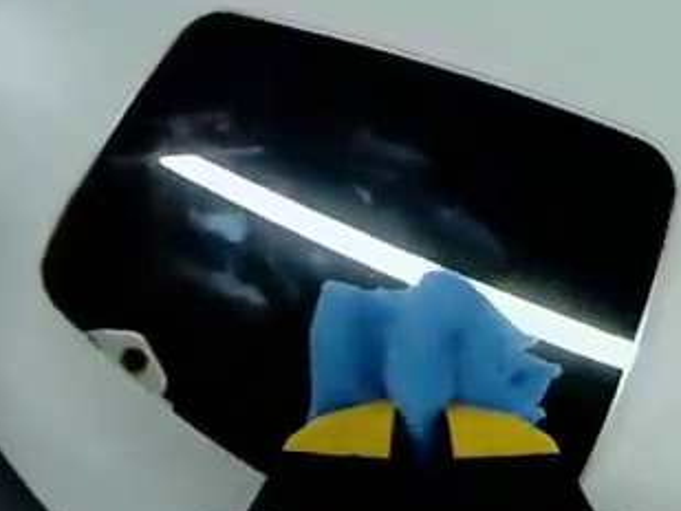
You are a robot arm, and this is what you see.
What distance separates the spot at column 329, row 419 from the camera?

It's 4.1 inches away.

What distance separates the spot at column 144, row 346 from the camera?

It's 6.5 inches away.

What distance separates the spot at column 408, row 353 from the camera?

It's 4.4 inches away.

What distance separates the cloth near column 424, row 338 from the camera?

It's 4.4 inches away.

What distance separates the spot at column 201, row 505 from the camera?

It's 5.9 inches away.

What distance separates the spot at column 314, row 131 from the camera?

It's 6.7 inches away.

